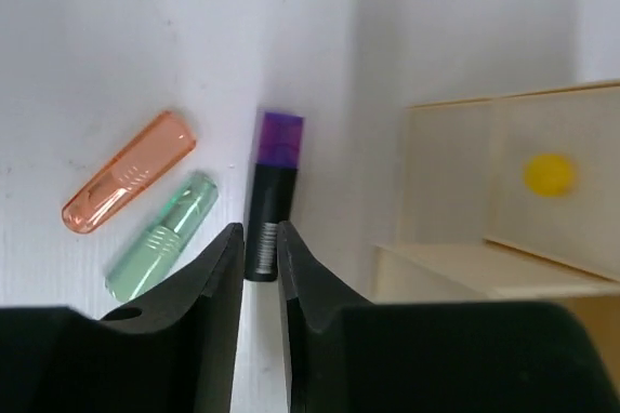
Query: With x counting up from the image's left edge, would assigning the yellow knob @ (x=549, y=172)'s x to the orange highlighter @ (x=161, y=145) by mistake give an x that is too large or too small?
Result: Too large.
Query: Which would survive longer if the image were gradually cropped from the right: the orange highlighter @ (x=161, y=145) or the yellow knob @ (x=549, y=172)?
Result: The orange highlighter.
